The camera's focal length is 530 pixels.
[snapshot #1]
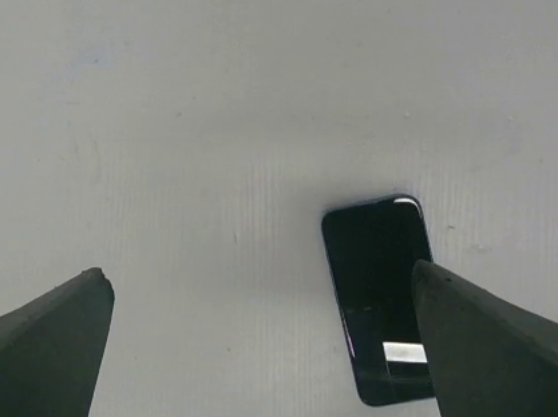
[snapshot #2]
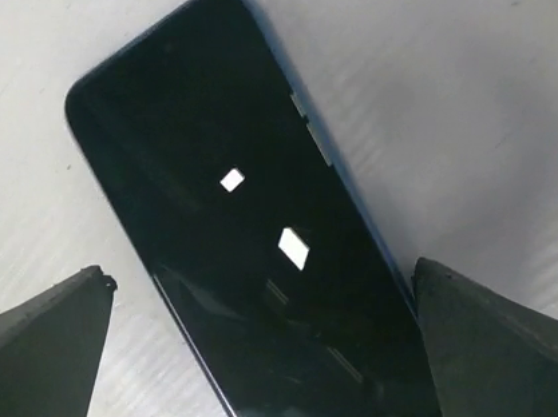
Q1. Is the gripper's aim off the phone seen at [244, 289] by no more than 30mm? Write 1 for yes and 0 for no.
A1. 1

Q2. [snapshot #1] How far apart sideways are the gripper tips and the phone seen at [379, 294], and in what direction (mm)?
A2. Something like 81mm right.

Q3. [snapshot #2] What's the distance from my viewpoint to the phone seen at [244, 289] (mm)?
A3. Around 163mm.

